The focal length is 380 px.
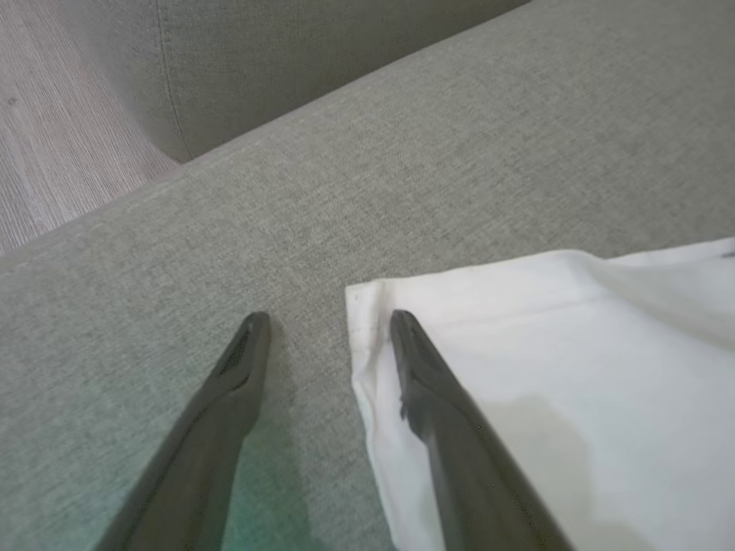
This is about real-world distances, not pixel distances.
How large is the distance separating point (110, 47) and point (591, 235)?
30.1cm

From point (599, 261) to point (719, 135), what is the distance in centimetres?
7.9

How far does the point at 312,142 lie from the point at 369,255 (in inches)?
1.81

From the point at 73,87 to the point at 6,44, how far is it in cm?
11.6

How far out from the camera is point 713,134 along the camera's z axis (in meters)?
0.14

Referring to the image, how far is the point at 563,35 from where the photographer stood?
0.517ft

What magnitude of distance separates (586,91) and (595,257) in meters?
0.07

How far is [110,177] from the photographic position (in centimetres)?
43.3

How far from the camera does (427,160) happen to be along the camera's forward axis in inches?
5.01

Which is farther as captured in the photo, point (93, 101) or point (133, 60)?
point (93, 101)

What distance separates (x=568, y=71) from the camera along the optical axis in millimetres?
148

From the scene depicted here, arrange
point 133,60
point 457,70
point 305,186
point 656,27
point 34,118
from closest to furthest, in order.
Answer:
point 305,186 < point 457,70 < point 656,27 < point 133,60 < point 34,118

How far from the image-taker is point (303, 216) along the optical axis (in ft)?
0.38

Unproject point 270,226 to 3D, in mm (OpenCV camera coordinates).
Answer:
(-30, -15, 115)

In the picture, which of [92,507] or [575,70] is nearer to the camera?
[92,507]

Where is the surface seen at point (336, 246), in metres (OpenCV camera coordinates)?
(-0.010, -0.009, 0.114)

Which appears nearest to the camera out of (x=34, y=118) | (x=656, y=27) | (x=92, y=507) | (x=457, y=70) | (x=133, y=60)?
(x=92, y=507)

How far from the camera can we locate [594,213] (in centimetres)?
12.5

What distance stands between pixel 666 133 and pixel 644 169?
0.81 inches

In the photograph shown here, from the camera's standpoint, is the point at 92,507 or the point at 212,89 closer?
the point at 92,507

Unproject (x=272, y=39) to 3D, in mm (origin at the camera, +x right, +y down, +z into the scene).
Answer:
(-59, -149, 233)

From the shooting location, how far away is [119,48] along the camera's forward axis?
0.753 feet

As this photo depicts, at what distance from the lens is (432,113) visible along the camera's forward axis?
135 millimetres
